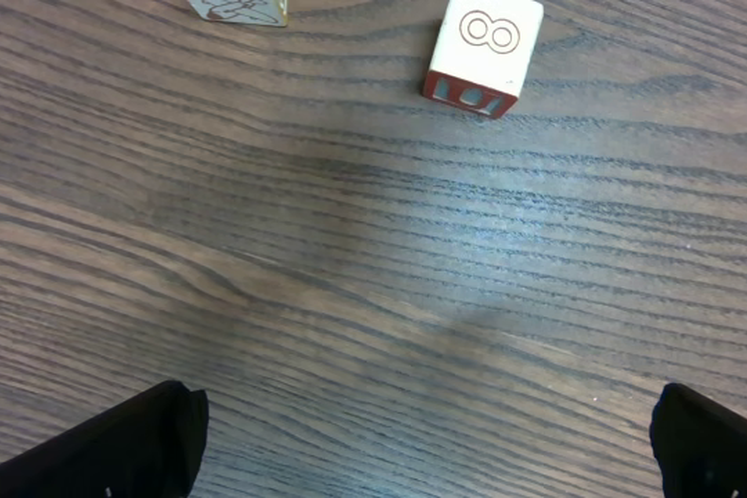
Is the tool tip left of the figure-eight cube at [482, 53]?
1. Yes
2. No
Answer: 1
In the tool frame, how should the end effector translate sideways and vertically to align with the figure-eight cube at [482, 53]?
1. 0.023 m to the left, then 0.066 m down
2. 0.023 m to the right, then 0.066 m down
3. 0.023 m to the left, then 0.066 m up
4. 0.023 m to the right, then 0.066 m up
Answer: 4
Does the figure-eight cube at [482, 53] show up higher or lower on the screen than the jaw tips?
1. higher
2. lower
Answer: 1
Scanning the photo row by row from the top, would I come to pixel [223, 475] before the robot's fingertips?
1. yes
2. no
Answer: 2
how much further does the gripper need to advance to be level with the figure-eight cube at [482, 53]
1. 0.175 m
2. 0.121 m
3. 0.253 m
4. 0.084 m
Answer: 4
